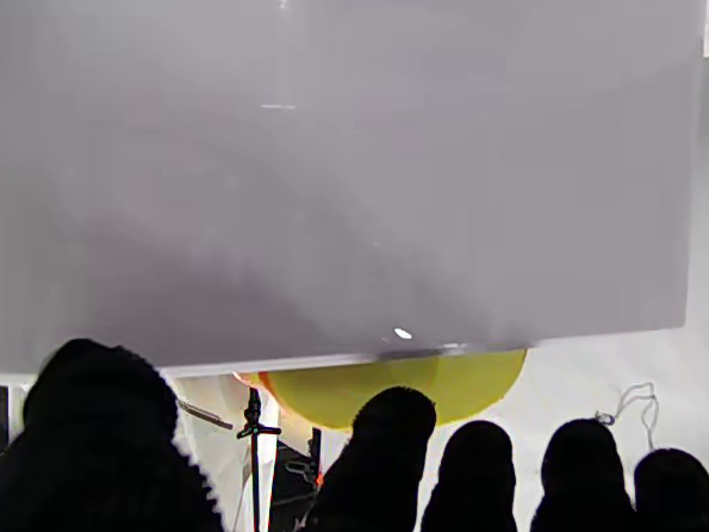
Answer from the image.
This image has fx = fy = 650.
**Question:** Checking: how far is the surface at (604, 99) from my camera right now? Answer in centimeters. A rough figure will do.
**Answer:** Looks like 18 centimeters.

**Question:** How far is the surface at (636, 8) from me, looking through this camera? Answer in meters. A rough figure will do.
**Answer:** Looks like 0.18 meters.

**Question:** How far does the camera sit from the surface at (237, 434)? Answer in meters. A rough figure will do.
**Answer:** That's 1.70 meters.

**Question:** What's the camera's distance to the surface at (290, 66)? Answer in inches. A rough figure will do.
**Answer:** Looks like 5 inches.

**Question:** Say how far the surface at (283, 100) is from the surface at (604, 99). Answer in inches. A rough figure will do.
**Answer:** It comes to 4 inches.

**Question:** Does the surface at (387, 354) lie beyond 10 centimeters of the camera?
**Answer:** yep

